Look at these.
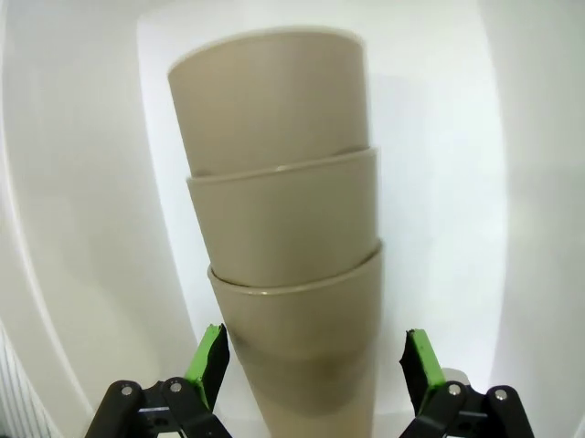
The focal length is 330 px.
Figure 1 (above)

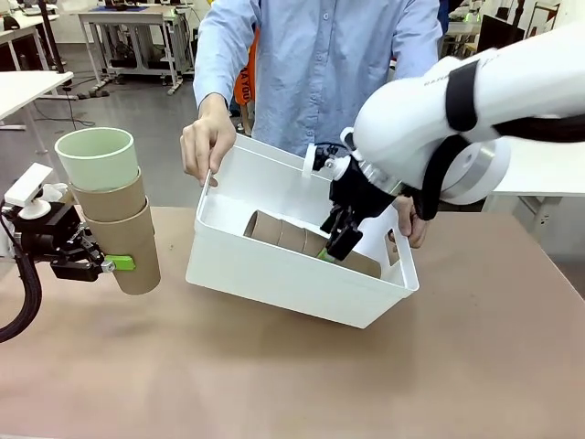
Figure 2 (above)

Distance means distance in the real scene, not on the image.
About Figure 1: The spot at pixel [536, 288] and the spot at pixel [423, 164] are 14 centimeters apart.
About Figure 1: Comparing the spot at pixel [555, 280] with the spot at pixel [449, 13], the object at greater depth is the spot at pixel [555, 280].
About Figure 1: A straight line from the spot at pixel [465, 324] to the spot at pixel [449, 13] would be 22 centimeters long.
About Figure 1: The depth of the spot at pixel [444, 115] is 18 centimeters.
